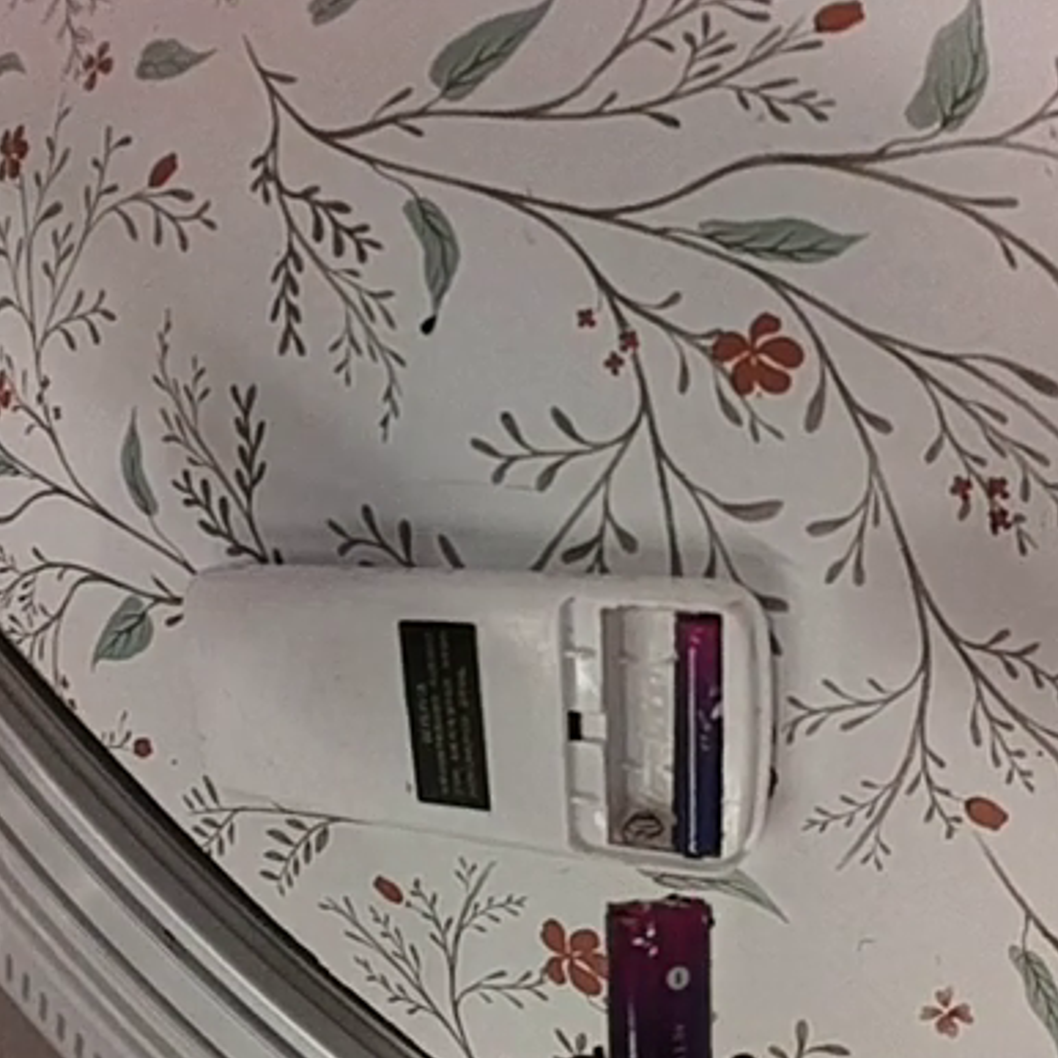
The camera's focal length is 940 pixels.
<question>I'd like the distance from the camera to the dark label at (x=442, y=672). Give it in inches. No need to be exact.</question>
<answer>7 in.</answer>
